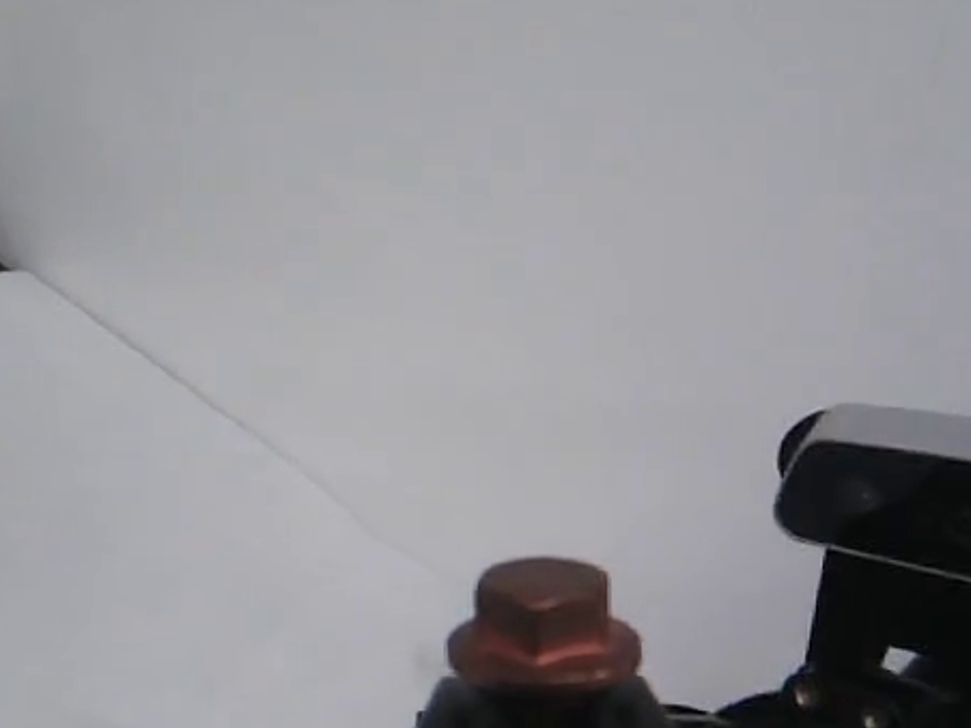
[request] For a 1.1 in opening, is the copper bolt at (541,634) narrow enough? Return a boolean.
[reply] true
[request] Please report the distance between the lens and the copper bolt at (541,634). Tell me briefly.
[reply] Close to 4 in.
